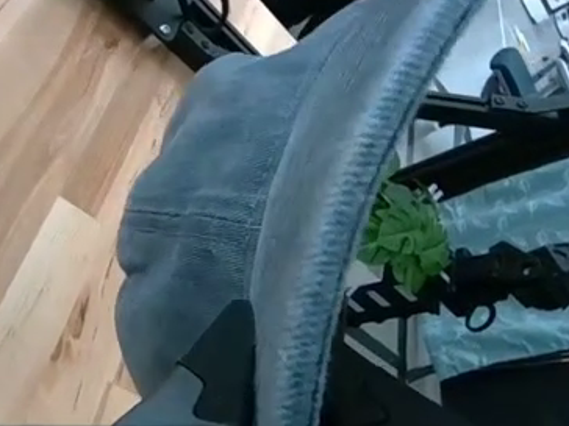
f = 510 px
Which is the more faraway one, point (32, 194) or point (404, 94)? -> point (32, 194)
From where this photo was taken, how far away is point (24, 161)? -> around 33.3 centimetres
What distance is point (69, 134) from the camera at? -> around 36.8 centimetres
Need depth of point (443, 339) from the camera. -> around 244.3 centimetres
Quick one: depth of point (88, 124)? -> around 38.5 centimetres
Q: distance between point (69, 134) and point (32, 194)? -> around 6.1 centimetres
